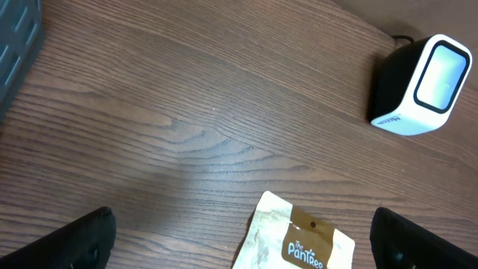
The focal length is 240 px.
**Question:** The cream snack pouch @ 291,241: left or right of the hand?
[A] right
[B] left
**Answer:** [A] right

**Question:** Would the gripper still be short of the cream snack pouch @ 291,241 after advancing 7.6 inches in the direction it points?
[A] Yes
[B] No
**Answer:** [B] No

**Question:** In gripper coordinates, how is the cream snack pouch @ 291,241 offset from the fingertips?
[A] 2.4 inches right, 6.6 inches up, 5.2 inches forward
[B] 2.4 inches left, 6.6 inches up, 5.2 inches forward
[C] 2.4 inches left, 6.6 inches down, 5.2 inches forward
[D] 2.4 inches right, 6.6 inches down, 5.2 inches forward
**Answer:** [D] 2.4 inches right, 6.6 inches down, 5.2 inches forward

